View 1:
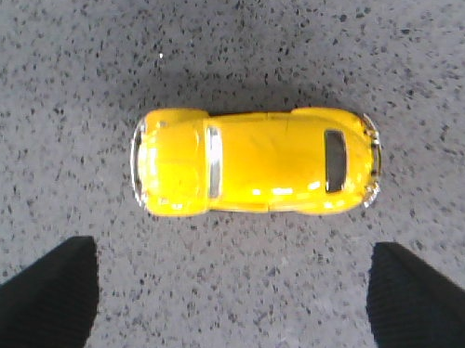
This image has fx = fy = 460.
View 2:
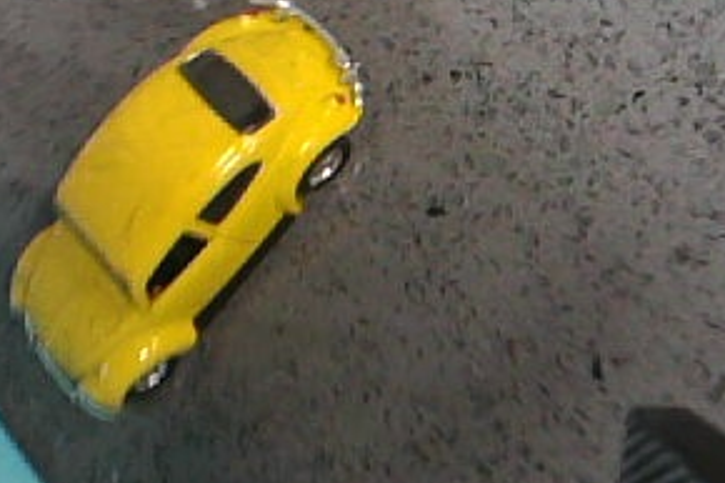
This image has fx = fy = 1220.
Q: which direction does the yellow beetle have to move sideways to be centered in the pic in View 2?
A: Right.
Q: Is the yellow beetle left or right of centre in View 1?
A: Right.
